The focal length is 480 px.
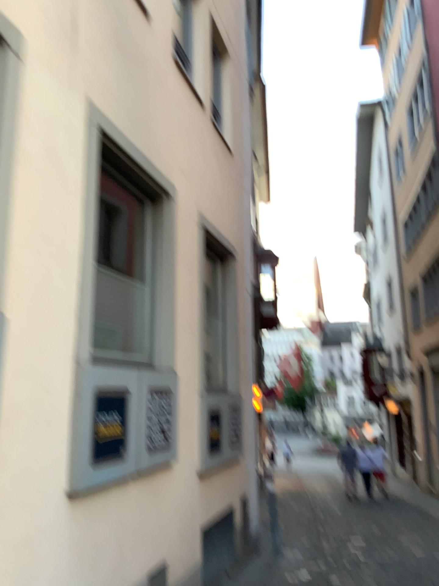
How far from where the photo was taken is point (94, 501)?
2902 millimetres

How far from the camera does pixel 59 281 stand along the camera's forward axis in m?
2.74

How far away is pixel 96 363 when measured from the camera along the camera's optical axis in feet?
9.88

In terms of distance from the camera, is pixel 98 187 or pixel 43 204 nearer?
pixel 43 204

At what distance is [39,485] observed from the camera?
8.06ft

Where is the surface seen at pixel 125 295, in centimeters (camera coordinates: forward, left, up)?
(393, 75, -7)

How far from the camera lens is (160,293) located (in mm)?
4148

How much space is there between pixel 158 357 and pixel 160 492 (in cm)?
105

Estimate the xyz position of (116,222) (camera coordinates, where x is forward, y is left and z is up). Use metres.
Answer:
(3.91, 0.82, 0.52)

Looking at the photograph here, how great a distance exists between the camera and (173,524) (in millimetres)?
4012

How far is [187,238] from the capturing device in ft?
15.4

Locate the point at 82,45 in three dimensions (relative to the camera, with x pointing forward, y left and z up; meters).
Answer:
(3.14, 0.88, 1.56)

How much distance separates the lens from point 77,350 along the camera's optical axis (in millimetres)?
2809

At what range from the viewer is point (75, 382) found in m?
2.77

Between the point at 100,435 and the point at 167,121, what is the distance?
9.39 feet

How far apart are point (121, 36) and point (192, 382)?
299 cm

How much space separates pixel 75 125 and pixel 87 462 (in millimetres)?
2022

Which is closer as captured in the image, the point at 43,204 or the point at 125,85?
the point at 43,204

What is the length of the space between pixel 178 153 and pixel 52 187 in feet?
6.94

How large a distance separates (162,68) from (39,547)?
12.9 ft
